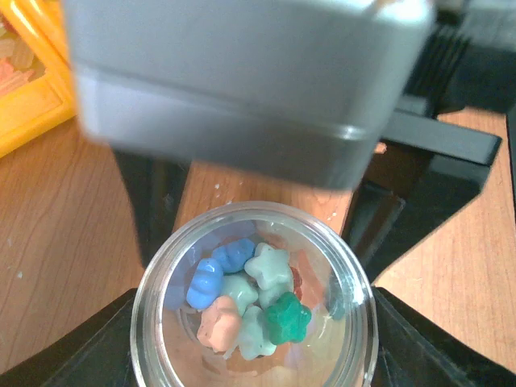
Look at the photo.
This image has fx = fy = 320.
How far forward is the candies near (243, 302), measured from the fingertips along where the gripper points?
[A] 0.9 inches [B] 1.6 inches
[B] 1.6 inches
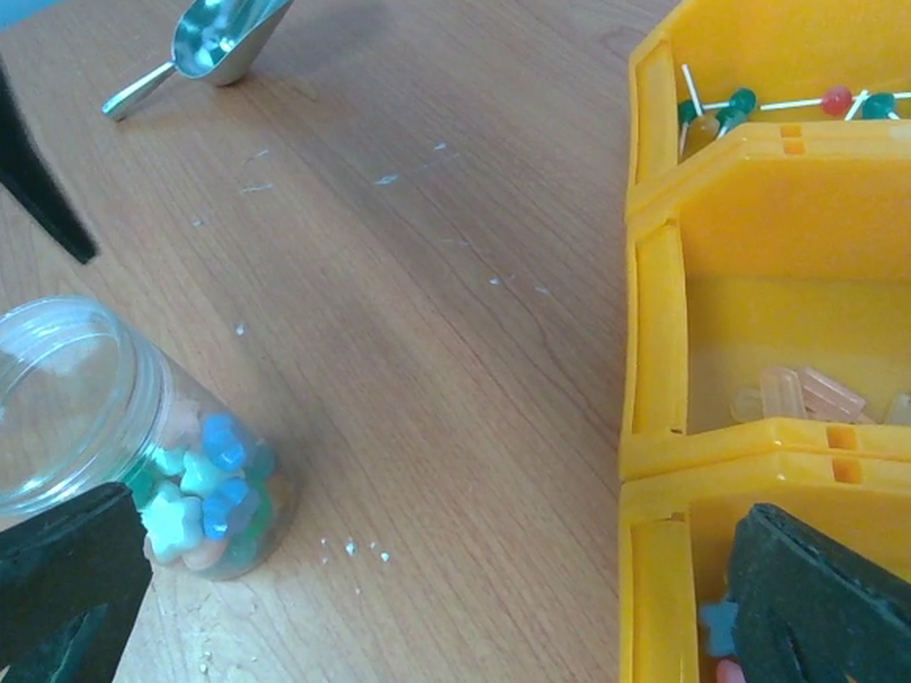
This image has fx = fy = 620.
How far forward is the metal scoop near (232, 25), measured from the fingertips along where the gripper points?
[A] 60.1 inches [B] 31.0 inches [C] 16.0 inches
[C] 16.0 inches
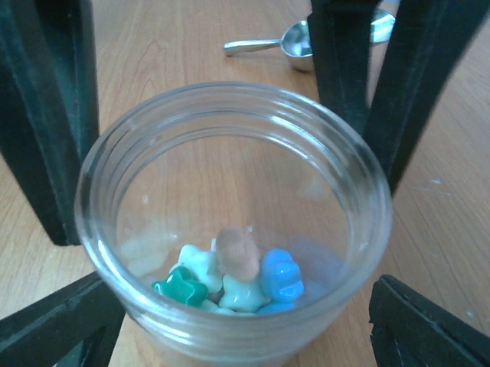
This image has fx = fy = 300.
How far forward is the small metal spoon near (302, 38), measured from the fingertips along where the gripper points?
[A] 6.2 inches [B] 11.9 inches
[B] 11.9 inches
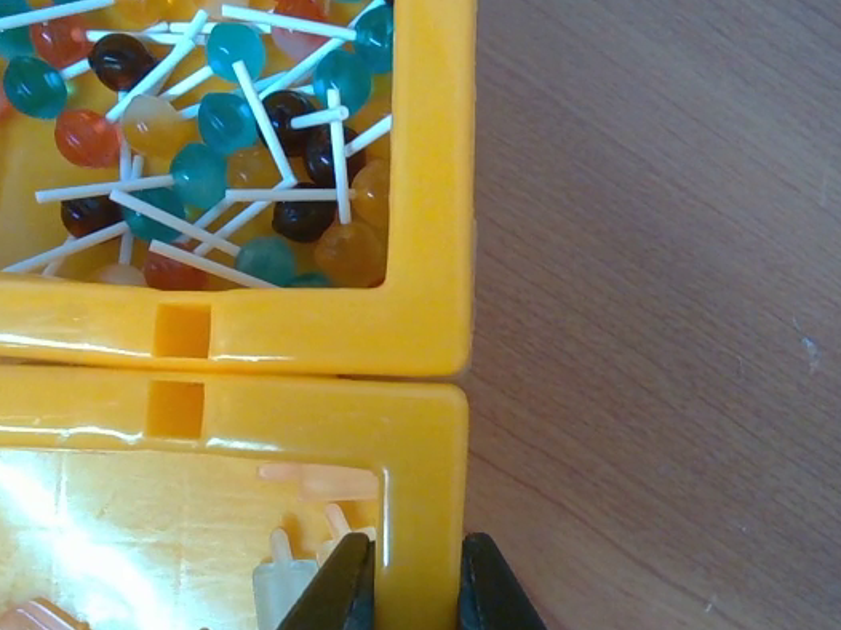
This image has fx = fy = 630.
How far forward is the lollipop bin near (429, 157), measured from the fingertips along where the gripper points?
0.6 inches
